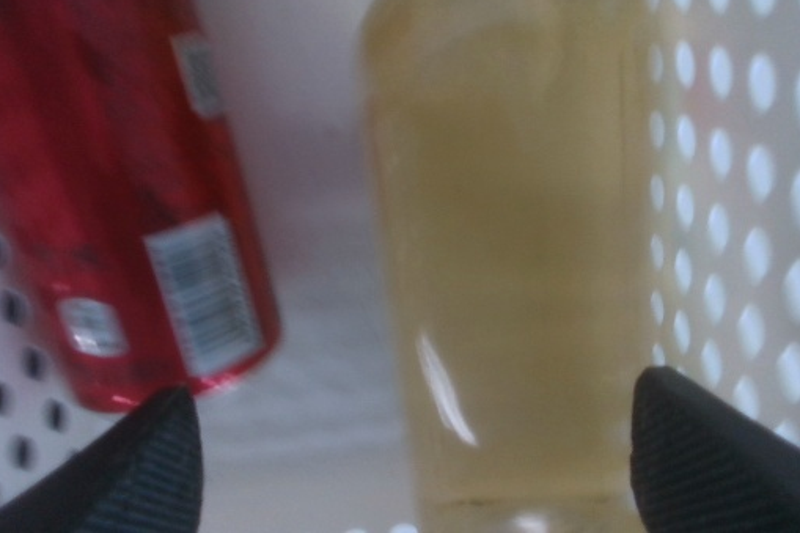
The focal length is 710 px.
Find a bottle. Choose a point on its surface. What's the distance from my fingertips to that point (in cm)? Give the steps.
Where the fingertips would meet: at (429, 423), depth ~ 11.9 cm
Bottle: at (502, 51), depth ~ 20.4 cm
Forward = object depth - fingertip depth = 20.4 - 11.9 = 8.5 cm
Right of the fingertips ~ 2.3 cm
Down from the fingertips ~ -8.6 cm
Straight-line distance = sqrt(forward**2 + right**2 + down**2) = sqrt(8.5**2 + 2.3**2 + (-8.6)**2) = 12.3 cm
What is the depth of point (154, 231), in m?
0.17
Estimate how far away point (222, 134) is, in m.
0.19
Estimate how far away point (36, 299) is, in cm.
17.9
